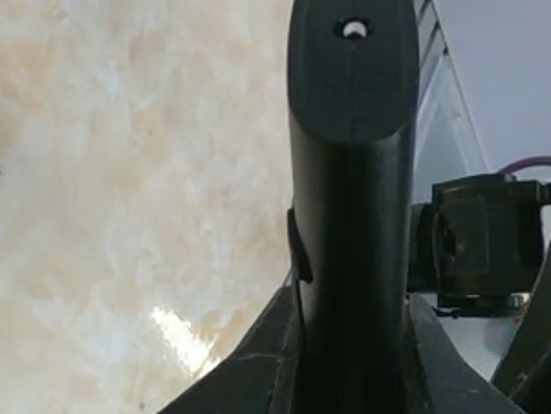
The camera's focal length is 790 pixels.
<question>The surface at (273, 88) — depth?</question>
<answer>About 501 mm.</answer>
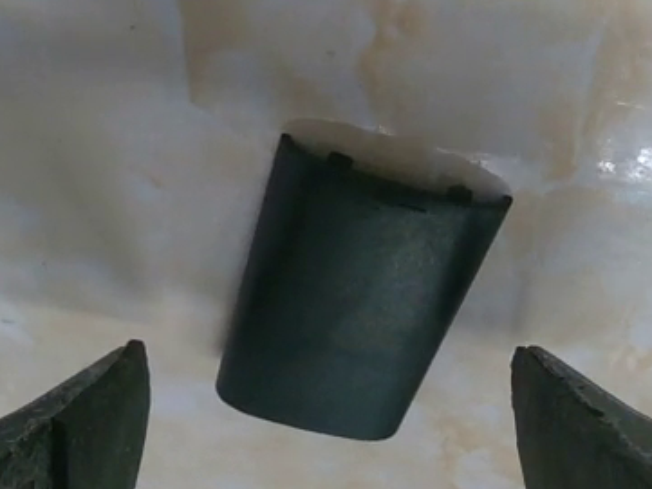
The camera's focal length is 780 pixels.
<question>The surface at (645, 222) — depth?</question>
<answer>About 132 mm.</answer>
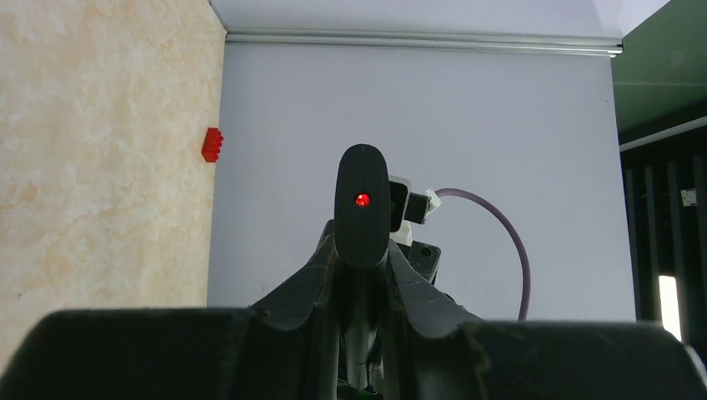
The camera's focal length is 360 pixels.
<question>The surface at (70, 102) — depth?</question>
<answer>About 366 mm.</answer>
